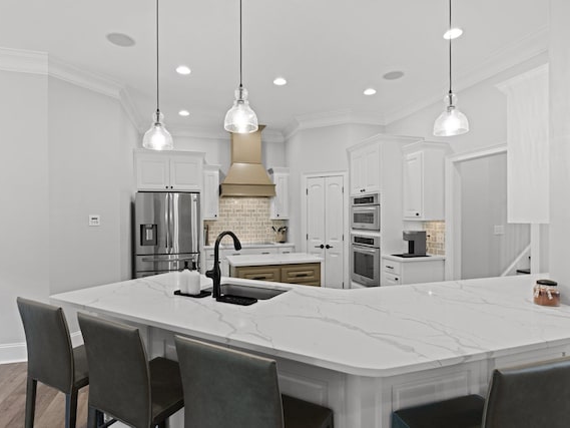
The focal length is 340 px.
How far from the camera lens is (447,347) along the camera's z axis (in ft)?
3.83

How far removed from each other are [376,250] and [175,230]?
8.69ft

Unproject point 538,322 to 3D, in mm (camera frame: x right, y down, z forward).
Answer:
(1065, 454, 1449)

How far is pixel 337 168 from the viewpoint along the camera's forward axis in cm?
534

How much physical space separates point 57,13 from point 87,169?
1.57m

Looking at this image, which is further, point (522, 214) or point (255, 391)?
point (522, 214)

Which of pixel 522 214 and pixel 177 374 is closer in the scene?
pixel 177 374

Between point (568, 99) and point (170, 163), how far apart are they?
14.5 ft

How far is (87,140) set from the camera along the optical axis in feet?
12.2

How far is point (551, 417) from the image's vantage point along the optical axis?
1.03 m

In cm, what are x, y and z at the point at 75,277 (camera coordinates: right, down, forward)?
(-220, 66, 358)

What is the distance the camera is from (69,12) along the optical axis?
2.61 m

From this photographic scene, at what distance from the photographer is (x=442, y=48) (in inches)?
127

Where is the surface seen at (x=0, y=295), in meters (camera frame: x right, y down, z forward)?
(-2.68, 0.76, 3.19)

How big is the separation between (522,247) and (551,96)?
3.73m

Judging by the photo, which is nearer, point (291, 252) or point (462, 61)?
point (462, 61)

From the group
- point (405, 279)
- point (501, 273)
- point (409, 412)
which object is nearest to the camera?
point (409, 412)

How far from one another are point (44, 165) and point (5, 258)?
37.0 inches

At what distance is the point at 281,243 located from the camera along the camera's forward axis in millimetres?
6000

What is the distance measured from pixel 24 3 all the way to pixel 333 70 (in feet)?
9.04

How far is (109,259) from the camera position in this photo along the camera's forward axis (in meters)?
3.89

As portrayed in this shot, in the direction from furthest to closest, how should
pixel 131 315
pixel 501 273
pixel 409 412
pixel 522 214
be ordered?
pixel 501 273 → pixel 522 214 → pixel 131 315 → pixel 409 412

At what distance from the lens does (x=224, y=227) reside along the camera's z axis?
6.12 metres
